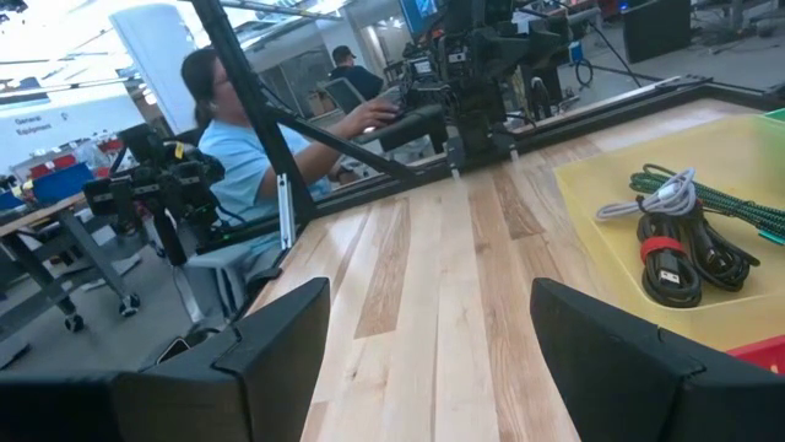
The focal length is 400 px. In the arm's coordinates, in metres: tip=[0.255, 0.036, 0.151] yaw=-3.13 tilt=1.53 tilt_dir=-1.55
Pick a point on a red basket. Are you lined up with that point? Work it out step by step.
Red basket: pixel (762, 354)
Where the gripper would land if lowered straight down: below the picture
Gap right in the picture ≈ 0.134 m
Gap up in the picture ≈ 0.055 m
Picture right, in the arm's axes = (cos(yaw), sin(yaw)) = (cos(-3.13), sin(-3.13)) = (-1.000, -0.012)
Picture up, in the arm's axes = (-sin(yaw), cos(yaw)) = (0.012, -1.000)
Move = gap right × picture right + gap up × picture up = 0.134 × (-1.000, -0.012) + 0.055 × (0.012, -1.000) = (-0.133, -0.057) m
Goal = tip + move = (0.255, 0.036) + (-0.133, -0.057) = (0.122, -0.021) m
Distance to move = √((-0.133)² + (-0.057)²) = 0.145 m
Lined up (within 0.02 m)? 0.145 ≥ 0.02, so no
